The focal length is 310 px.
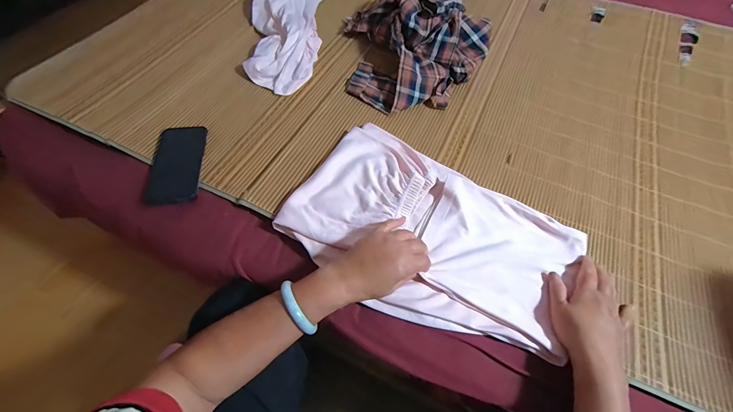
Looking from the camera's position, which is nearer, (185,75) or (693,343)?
(693,343)

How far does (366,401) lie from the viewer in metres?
0.726

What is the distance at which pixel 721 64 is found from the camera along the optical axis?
75.5cm

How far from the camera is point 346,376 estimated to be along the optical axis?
731 mm

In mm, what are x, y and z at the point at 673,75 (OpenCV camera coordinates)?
(747, -319, 750)

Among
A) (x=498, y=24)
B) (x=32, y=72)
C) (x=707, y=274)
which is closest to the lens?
(x=707, y=274)

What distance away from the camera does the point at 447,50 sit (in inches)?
26.26

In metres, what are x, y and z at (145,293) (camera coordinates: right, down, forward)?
(-0.680, 0.268, 0.945)

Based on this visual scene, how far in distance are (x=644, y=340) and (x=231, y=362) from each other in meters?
0.559

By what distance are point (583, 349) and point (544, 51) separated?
0.725m

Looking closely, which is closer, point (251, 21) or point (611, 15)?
point (251, 21)

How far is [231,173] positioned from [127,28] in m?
0.500

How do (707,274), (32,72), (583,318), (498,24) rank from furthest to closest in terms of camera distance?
(498,24) → (32,72) → (707,274) → (583,318)

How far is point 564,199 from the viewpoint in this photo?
0.561 meters

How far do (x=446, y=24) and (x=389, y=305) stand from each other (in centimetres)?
58.8

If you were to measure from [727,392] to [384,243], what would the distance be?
490mm

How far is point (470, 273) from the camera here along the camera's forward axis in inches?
18.28

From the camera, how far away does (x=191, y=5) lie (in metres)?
0.768

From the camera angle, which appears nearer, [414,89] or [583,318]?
[583,318]

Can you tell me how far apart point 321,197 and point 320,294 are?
7.13 inches

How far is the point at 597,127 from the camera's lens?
66.1 cm

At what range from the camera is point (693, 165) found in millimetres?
618

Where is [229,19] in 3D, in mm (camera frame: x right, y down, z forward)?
(-331, -450, 745)
